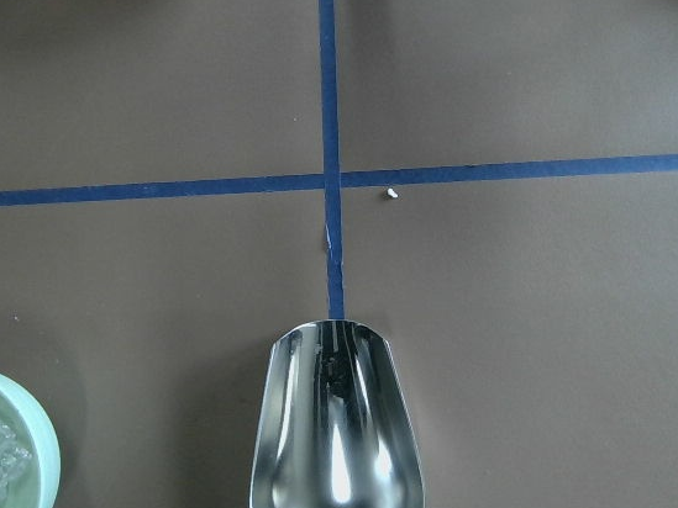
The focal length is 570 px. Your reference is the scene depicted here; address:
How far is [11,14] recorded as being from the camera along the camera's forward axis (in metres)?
0.39

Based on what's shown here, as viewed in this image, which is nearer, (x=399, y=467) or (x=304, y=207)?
(x=399, y=467)

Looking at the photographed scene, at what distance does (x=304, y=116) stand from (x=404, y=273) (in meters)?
0.12

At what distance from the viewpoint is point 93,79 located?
0.38 m

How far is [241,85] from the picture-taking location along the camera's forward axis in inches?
14.83

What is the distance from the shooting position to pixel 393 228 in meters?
0.36

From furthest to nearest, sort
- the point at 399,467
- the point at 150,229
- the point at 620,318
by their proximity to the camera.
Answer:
the point at 150,229, the point at 620,318, the point at 399,467

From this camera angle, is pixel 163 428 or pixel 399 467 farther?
pixel 163 428

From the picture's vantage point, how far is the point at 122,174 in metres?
0.38

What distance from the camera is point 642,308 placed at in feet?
1.15

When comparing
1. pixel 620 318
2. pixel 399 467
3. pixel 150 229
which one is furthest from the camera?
pixel 150 229

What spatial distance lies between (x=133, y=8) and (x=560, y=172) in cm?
30.1

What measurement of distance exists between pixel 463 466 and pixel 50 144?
342 millimetres

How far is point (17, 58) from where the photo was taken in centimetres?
38.9

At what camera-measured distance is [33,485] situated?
36.6cm

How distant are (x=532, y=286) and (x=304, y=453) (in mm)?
172

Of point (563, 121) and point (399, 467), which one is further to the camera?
point (563, 121)

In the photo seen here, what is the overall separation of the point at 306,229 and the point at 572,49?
20.3 cm

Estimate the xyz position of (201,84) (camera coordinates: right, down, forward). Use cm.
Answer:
(-9.1, -11.3, 37.9)

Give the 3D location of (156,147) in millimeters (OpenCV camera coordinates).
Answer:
(-121, -71, 378)

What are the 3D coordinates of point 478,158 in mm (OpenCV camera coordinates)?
(88, -61, 363)

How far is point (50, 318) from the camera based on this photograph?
1.234 feet

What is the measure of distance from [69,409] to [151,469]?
0.07 metres
